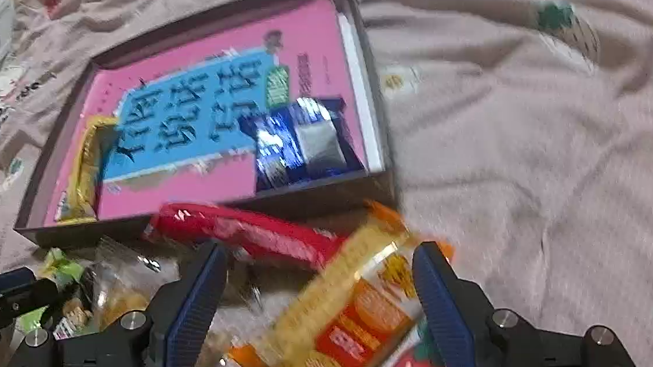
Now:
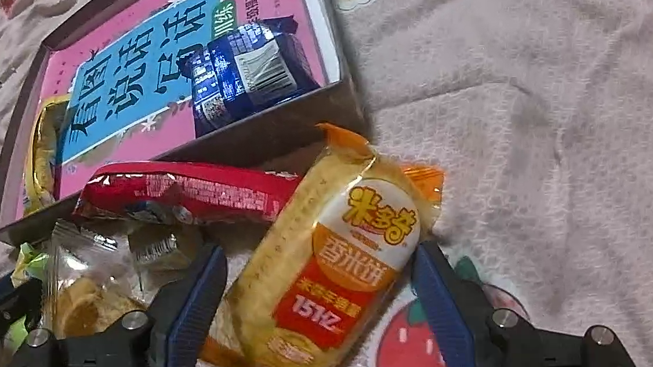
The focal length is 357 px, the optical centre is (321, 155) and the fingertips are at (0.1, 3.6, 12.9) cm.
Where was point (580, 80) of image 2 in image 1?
[571, 185]
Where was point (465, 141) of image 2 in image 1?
[473, 226]
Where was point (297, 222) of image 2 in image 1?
[343, 274]
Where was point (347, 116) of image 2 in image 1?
[384, 196]
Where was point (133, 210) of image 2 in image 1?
[196, 244]
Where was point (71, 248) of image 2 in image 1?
[114, 264]
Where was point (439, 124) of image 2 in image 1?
[454, 210]
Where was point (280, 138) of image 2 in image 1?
[327, 204]
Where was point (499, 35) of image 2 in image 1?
[512, 140]
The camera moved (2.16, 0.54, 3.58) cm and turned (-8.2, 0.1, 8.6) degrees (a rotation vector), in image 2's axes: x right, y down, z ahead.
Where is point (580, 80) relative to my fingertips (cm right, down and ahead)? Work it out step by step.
In image 1: (571, 185)
Lens distortion: too large to triangulate
Depth by eye: about 12.1 cm
Right of the camera: about 11.1 cm
Down from the camera: about -3.2 cm
From the fingertips = (right, down, depth) - fingertips = (11.1, -3.2, 12.1) - (0.1, 3.6, 12.9) = (11.0, -6.8, -0.8) cm
Between the fingers? no
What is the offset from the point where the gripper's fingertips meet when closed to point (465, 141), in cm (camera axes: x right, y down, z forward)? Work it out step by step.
In image 1: (473, 226)
Lens distortion: too large to triangulate
Depth by eye: about 12.2 cm
Right of the camera: about 5.2 cm
Down from the camera: about -0.5 cm
From the fingertips = (right, down, depth) - fingertips = (5.2, -0.5, 12.2) - (0.1, 3.6, 12.9) = (5.1, -4.1, -0.7) cm
Between the fingers? no
